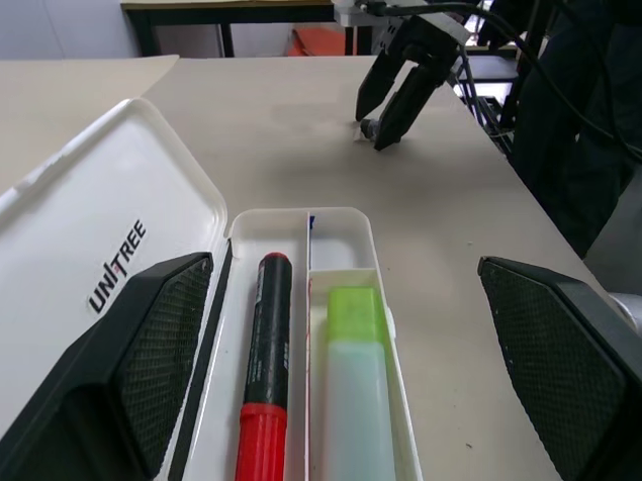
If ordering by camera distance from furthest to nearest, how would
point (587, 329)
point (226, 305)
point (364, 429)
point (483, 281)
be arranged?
1. point (226, 305)
2. point (364, 429)
3. point (483, 281)
4. point (587, 329)

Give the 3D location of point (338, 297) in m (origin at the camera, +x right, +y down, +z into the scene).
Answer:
(0.009, 0.030, 0.208)

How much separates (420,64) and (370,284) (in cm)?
20.7

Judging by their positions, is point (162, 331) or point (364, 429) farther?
point (364, 429)

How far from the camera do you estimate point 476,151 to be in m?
0.393

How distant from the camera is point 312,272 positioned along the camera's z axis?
0.223 meters

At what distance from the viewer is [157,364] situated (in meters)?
0.069

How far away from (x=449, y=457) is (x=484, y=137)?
0.351 metres

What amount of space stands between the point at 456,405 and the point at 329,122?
34.4 cm

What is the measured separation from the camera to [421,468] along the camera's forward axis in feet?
0.505

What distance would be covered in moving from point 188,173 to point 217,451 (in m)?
0.144

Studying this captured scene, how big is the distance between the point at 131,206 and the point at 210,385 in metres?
0.090

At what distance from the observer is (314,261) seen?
24.7cm

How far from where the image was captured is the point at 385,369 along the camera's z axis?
18.1 centimetres

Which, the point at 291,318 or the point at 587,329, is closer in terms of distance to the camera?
the point at 587,329

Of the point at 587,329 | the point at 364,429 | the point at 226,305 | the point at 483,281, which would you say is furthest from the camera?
the point at 226,305

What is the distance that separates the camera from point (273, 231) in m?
0.271

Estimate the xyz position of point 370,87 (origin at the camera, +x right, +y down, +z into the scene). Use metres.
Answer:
(0.046, -0.141, 0.368)

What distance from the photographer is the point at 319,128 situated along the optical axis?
1.420ft

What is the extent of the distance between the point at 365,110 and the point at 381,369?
0.271 metres

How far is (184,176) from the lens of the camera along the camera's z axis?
223mm

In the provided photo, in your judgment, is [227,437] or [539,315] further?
[227,437]

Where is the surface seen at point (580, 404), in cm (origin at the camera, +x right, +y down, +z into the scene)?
(4.3, 2.7, 6.4)
